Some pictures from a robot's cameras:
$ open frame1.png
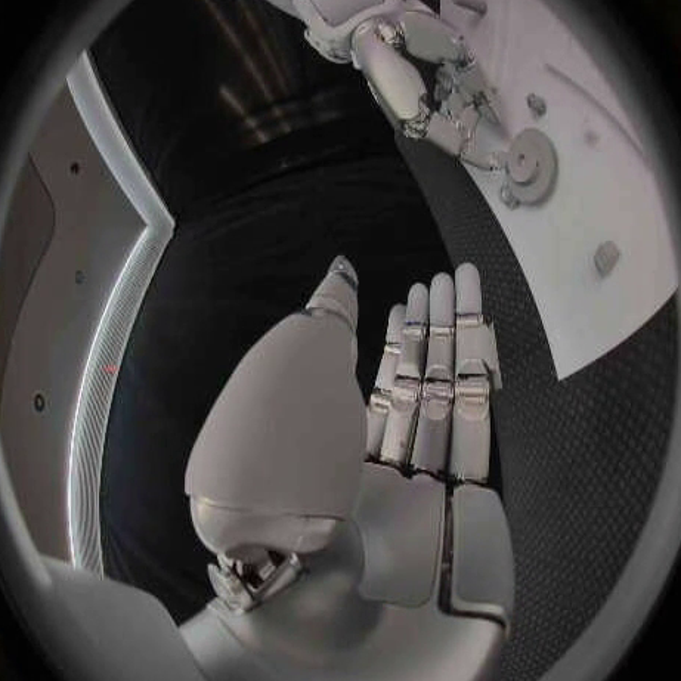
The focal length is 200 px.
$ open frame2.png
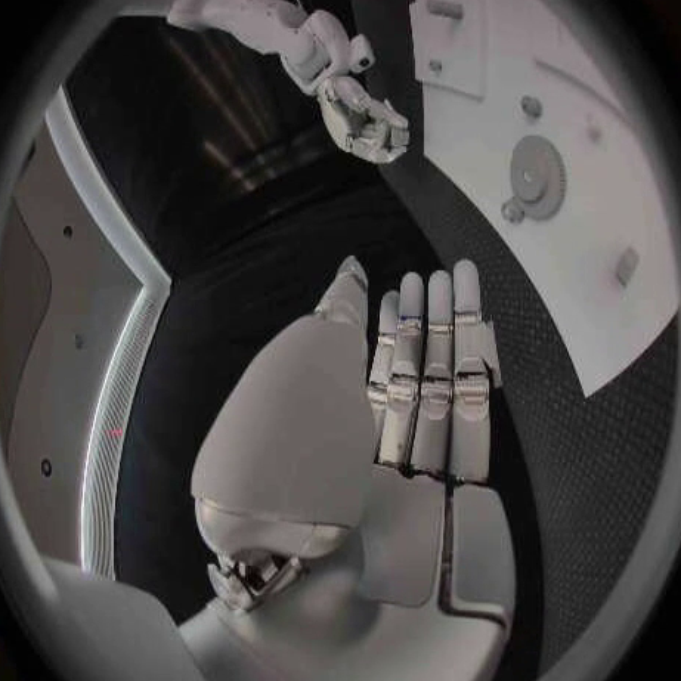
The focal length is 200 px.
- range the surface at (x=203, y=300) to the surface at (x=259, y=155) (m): 0.87
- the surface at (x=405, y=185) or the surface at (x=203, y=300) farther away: surface at (x=203, y=300)
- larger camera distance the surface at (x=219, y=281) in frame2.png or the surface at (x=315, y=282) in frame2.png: surface at (x=219, y=281) in frame2.png
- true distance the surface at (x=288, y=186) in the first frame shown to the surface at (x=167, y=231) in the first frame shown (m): 1.05
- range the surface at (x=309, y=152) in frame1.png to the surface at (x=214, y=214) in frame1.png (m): 0.81
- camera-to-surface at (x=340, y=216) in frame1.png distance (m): 1.04
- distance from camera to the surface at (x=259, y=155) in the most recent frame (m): 1.06
